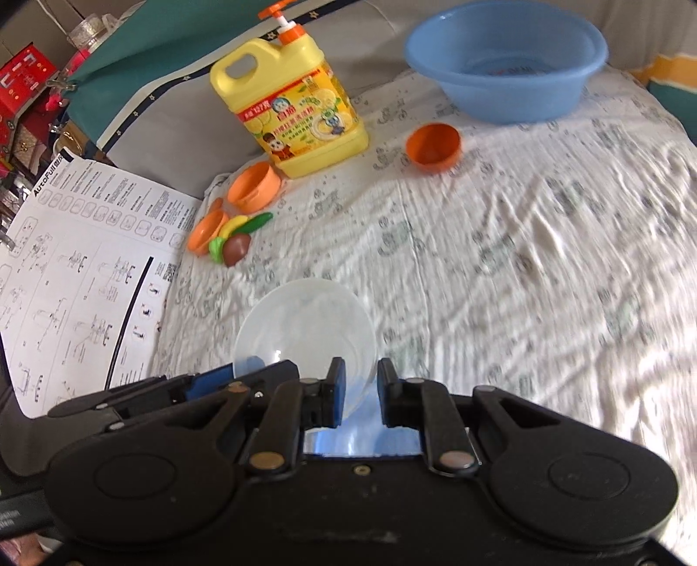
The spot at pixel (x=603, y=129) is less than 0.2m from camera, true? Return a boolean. false
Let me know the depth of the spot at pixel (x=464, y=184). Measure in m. Depth: 0.334m.
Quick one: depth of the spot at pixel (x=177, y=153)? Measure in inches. Depth: 24.0in.
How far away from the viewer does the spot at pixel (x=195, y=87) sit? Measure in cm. Depth: 47.6cm.
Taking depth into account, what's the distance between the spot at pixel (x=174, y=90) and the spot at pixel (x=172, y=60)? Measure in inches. Around 2.7in, point to point.
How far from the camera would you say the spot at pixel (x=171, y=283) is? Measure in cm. Its depth is about 57.8cm.
